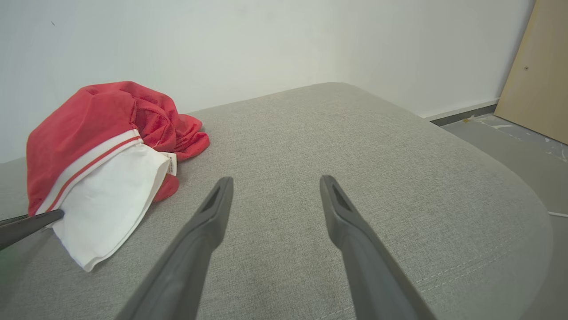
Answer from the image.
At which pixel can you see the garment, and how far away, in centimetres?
<88, 133>, 21.7cm
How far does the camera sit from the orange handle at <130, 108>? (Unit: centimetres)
This image doesn't seem to have an orange handle in it.
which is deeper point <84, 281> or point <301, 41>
point <301, 41>
